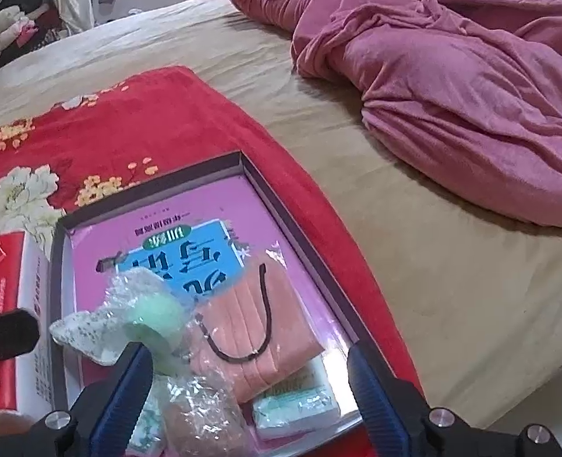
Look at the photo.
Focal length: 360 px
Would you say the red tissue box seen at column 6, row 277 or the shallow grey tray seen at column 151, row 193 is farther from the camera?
the shallow grey tray
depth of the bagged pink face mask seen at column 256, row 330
21.9cm
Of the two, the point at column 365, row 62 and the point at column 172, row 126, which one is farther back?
the point at column 172, row 126
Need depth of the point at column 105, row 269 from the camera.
32.0cm
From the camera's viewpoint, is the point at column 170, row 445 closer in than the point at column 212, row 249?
yes
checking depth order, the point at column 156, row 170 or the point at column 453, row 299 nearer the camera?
the point at column 453, row 299
